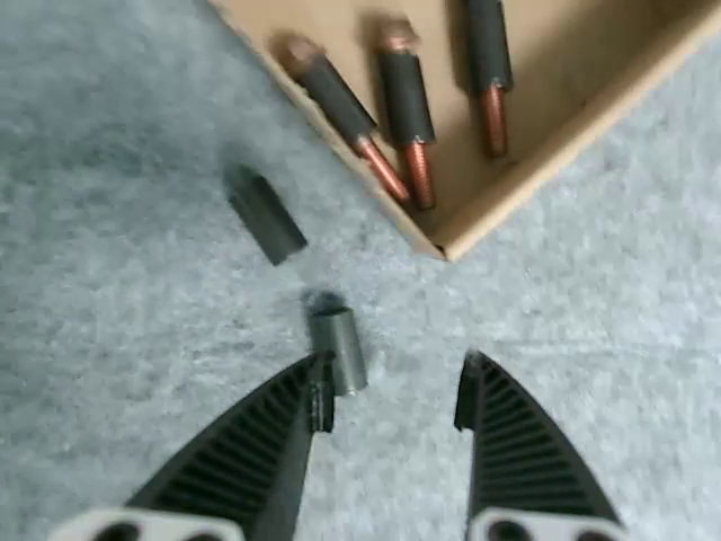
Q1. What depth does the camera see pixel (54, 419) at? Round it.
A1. 0.21 metres from the camera.

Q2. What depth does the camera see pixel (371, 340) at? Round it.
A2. 0.22 metres from the camera.

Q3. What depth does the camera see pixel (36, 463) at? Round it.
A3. 0.21 metres from the camera.

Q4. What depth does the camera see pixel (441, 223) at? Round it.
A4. 0.22 metres from the camera.

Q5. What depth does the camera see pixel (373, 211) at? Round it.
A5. 0.22 metres from the camera.

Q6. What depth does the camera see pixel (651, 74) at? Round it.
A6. 0.18 metres from the camera.

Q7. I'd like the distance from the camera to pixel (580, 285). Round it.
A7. I'd say 0.23 metres.

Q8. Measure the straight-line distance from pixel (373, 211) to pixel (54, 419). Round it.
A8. Roughly 0.16 metres.

